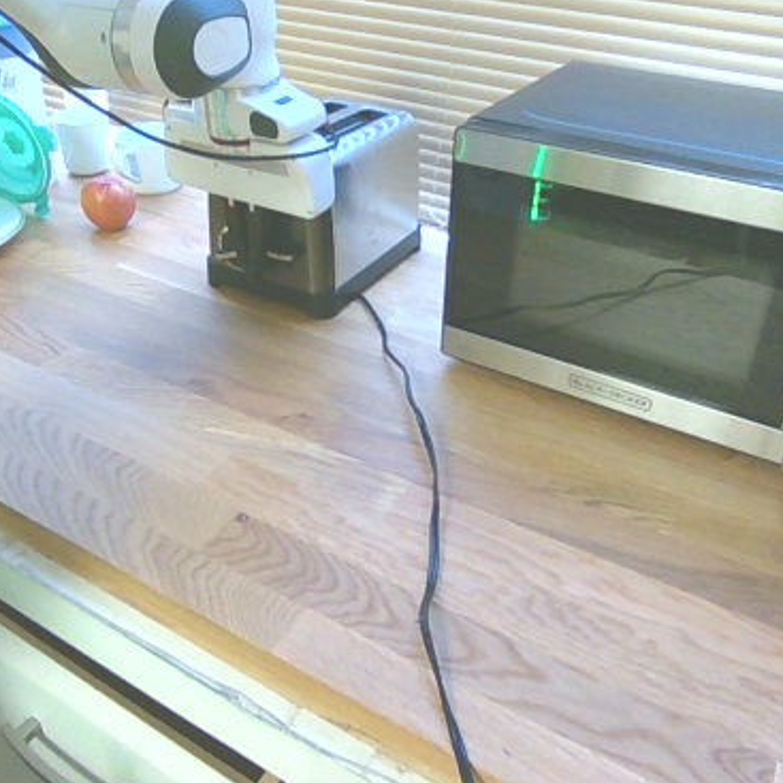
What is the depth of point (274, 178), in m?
0.809
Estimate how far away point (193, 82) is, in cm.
68.0
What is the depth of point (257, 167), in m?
0.816
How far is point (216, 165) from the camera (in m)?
0.846
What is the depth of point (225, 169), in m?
0.842
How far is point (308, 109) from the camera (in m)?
0.773
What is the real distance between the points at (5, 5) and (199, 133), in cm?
22.6
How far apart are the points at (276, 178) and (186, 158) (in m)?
0.120
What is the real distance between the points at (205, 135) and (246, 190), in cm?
6.8
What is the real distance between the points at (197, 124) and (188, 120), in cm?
1.3
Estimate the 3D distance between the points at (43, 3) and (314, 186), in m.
0.271
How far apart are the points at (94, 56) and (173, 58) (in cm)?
8.0
